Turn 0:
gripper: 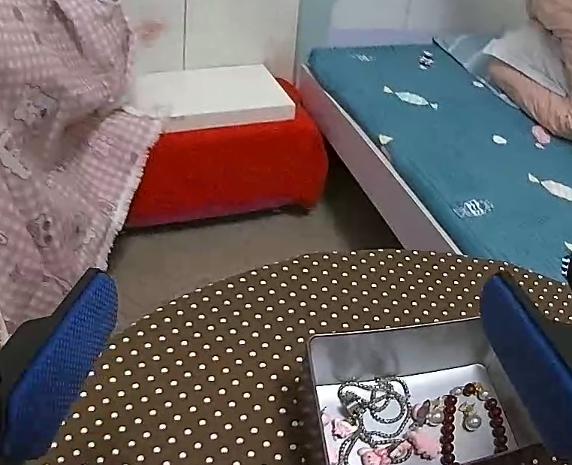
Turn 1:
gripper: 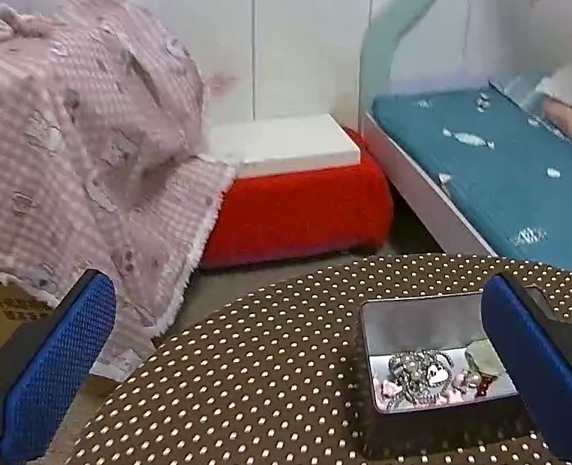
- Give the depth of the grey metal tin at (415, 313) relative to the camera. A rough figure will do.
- 0.32 meters.
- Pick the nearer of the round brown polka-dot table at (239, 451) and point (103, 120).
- The round brown polka-dot table at (239, 451).
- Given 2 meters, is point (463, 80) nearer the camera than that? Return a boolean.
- True
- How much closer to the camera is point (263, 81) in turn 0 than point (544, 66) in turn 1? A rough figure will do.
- 0.28 meters.
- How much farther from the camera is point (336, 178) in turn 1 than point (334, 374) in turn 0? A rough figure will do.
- 1.02 meters.
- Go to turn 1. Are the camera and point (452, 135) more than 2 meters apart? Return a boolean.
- False
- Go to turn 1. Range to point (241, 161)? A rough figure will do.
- 1.30 meters.
